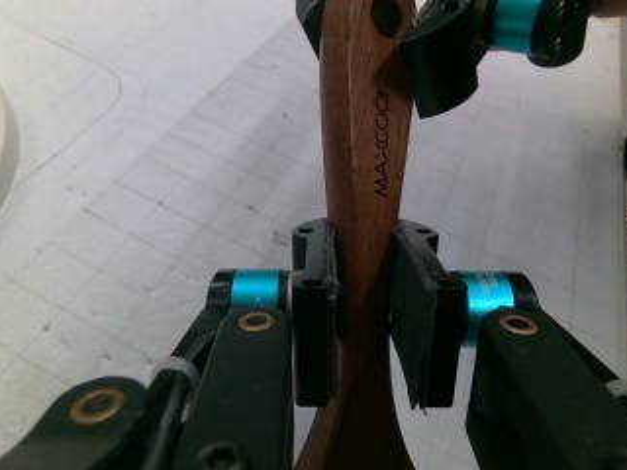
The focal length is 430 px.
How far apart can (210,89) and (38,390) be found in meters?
0.17

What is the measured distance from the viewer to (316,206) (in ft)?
0.68

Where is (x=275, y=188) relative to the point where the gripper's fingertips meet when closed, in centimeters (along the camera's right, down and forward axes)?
(-3.0, -3.0, 9.5)

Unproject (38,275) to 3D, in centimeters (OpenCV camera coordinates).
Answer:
(-10.6, 1.5, 16.5)

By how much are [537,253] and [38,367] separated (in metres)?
0.22

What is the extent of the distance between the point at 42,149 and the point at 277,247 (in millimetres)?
120

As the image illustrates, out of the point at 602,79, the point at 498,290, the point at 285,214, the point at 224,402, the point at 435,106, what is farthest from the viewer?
the point at 602,79

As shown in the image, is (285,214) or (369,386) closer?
(369,386)

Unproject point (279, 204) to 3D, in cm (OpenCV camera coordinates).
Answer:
(-1.6, -1.4, 20.4)

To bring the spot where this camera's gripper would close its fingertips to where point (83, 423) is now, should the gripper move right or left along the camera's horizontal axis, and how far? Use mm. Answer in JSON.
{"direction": "left", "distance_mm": 40}

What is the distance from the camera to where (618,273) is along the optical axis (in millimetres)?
216

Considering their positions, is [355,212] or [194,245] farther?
[194,245]

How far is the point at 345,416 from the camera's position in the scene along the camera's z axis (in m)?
0.09

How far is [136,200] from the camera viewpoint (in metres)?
0.19

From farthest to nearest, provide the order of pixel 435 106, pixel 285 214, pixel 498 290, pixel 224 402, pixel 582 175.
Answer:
pixel 582 175, pixel 285 214, pixel 435 106, pixel 498 290, pixel 224 402

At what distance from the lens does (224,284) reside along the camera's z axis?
0.264 feet

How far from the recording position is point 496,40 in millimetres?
141

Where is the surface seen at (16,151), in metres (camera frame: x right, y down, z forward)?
(-0.135, -0.038, 0.194)

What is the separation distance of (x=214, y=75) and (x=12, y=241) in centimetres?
14.0

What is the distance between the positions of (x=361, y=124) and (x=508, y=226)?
0.15 metres

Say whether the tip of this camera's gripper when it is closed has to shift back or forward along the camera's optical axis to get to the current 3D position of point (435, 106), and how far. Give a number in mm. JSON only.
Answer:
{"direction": "forward", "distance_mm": 24}

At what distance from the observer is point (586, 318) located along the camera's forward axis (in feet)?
0.64

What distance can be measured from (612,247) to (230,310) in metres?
0.23

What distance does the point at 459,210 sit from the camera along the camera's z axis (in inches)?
8.72

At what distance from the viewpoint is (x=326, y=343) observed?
76mm

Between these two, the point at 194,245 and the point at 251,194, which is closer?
the point at 194,245

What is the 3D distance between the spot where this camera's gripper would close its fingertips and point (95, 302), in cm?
10.8
